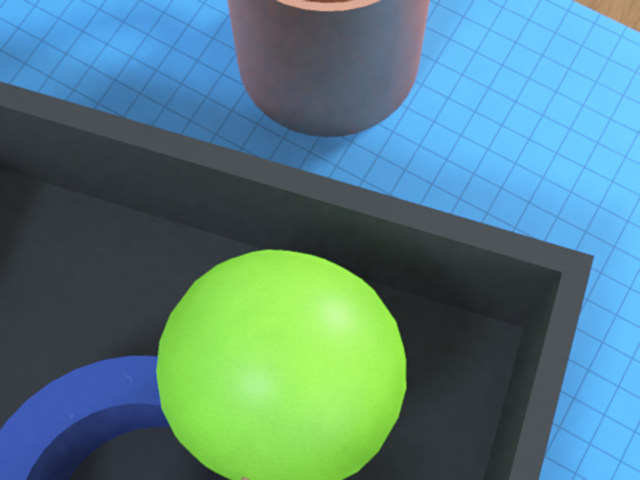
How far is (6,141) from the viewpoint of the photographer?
1.306 feet

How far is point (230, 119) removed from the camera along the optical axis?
0.444m

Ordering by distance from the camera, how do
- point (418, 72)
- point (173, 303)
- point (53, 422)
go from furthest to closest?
point (418, 72), point (173, 303), point (53, 422)

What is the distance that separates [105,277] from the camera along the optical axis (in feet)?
1.373

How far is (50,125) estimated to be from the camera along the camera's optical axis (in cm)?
36.6

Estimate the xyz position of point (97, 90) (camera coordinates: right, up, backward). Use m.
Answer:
(-0.094, 0.063, -0.449)

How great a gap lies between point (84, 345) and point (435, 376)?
0.446 ft

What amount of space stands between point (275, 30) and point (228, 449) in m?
0.152

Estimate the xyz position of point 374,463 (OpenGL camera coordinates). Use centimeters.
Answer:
(2.0, -8.3, -39.4)

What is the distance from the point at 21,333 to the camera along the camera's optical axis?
411 millimetres

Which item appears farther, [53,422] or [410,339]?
[410,339]

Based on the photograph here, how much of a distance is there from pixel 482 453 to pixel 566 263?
0.297ft

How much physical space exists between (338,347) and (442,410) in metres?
0.124

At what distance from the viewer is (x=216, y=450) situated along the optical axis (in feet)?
0.970

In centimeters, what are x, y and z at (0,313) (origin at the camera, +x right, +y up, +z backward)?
(-12.5, -2.9, -41.4)

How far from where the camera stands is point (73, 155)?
1.275ft

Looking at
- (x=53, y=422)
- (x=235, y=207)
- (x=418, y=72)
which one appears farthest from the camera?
(x=418, y=72)

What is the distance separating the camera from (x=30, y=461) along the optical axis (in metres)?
0.347

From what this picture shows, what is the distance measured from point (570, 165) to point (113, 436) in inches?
8.36

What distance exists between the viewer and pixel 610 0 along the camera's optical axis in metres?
1.412

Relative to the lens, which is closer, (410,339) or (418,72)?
(410,339)

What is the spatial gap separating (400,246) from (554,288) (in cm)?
5.5

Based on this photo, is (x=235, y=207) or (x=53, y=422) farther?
(x=235, y=207)
